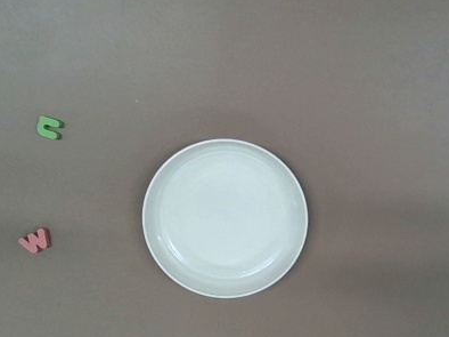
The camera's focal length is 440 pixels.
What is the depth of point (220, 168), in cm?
53.3
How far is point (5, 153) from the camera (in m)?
0.529
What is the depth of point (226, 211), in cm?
54.6
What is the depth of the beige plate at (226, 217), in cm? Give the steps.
Physical size ≈ 20.0 cm
Opposite edges: (142, 208), (307, 229)
Size in pixels = √((307 - 142)² + (229 - 208)²) = 166 px
Depth = focal length · physical size / size in pixels = 440 · 20.0 / 166 = 53.0 cm
